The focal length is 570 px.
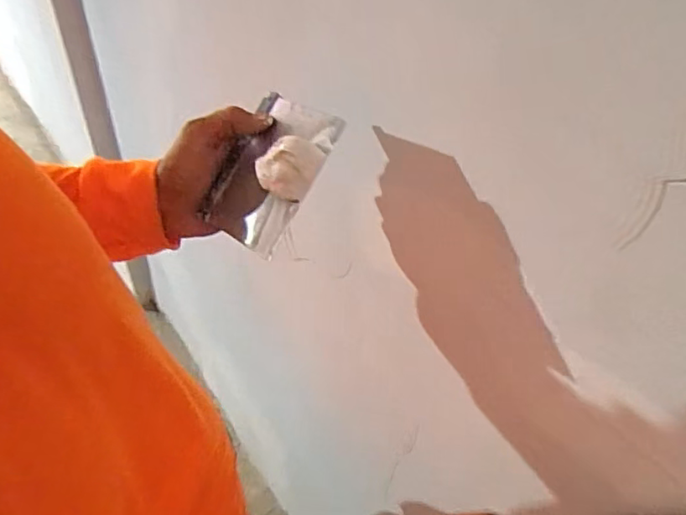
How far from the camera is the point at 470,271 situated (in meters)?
0.448

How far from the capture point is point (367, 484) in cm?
100.0

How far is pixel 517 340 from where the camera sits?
43.6cm

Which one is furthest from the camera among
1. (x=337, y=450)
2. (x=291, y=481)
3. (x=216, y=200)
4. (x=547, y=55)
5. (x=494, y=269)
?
(x=291, y=481)

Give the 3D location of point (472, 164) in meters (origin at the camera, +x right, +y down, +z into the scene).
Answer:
(0.093, -0.066, 0.410)

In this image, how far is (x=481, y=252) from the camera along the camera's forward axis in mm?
431

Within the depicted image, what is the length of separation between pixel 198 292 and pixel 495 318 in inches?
25.91

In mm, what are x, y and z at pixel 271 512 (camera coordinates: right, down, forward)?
(-177, 630, 1414)

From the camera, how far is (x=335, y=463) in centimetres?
102.2

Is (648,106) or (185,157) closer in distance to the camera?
(648,106)

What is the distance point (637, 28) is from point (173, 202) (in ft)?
1.132

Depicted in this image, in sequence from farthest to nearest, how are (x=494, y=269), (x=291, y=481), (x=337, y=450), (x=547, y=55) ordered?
1. (x=291, y=481)
2. (x=337, y=450)
3. (x=494, y=269)
4. (x=547, y=55)

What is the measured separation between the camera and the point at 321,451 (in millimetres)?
1022

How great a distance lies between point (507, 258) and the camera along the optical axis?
41.2cm

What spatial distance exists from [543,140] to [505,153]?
3.1 centimetres

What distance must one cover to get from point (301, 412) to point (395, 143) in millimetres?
672

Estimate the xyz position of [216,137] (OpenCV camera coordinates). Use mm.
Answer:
(-99, -94, 452)

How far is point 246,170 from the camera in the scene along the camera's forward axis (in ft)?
1.542

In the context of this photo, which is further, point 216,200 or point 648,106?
point 216,200

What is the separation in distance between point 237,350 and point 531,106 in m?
0.774

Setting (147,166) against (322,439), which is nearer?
(147,166)

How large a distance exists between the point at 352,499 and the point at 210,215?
2.421 ft

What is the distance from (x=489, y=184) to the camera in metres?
0.402
